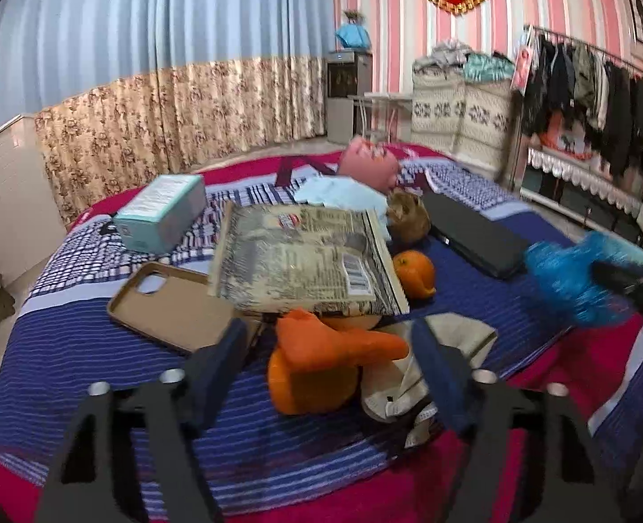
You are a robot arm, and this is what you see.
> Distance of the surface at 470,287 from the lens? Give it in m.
0.218
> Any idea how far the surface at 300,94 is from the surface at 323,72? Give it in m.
0.390
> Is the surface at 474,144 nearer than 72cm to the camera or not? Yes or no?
No
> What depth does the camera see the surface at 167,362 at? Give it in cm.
16.3
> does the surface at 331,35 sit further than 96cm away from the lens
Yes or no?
Yes
